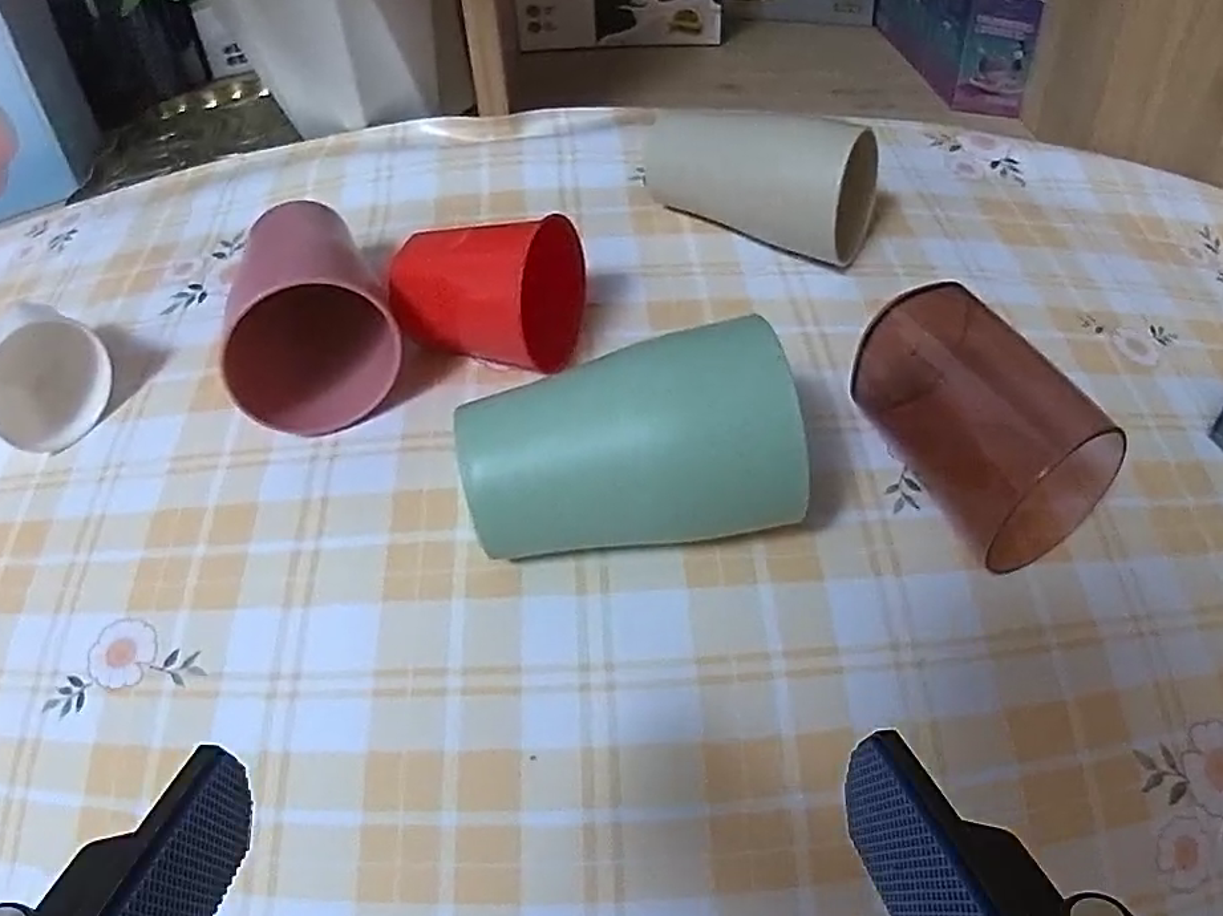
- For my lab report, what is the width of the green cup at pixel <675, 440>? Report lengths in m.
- It's about 0.061 m across.
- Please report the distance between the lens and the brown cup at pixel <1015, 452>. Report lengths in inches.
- About 8.9 in.
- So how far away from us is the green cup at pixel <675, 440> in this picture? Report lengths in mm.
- Its depth is about 238 mm.
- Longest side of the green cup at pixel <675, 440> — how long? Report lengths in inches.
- It's about 4.1 in long.
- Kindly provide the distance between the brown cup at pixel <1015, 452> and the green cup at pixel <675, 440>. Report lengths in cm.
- Roughly 11.1 cm in a straight line.
